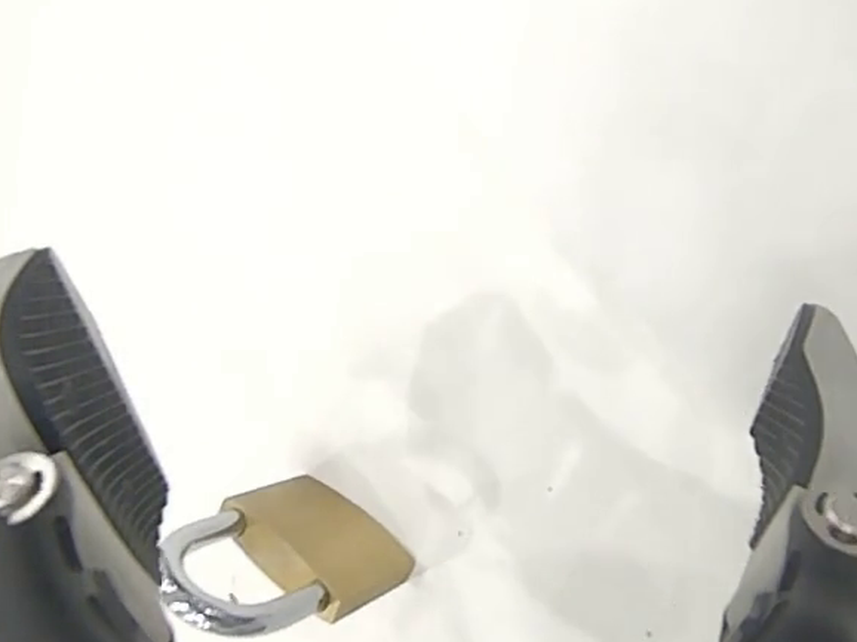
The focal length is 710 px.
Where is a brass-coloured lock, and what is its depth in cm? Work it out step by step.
Pixel: (307, 531)
Edge pixels: (252, 490), (380, 597)
Size in pixels = sqrt((380 - 252)**2 + (597 - 490)**2) = 167 px
Actual size ~ 4.5 cm
Distance = focal length * actual size / size in pixels = 710 * 4.5 / 167 = 19.1 cm
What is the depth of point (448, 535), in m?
0.189
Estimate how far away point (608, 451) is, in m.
0.168
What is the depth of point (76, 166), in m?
0.279
